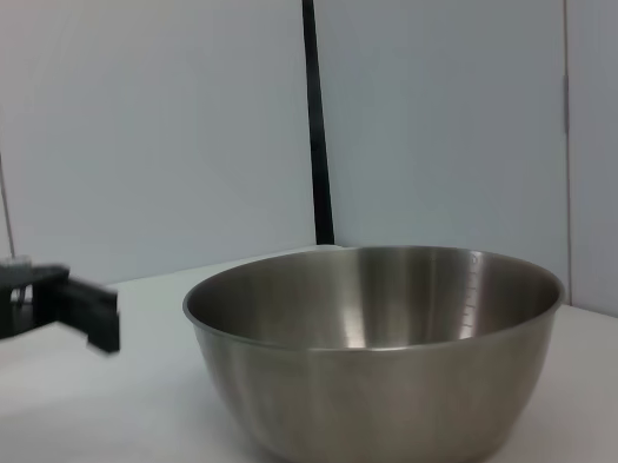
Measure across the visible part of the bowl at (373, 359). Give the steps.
True size ≈ 17.9 cm
Edges: (205, 362), (543, 362)
Size in the image = 543 − 205 = 338 px
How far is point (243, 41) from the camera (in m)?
0.92
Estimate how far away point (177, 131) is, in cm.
89.6
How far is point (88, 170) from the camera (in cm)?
85.1
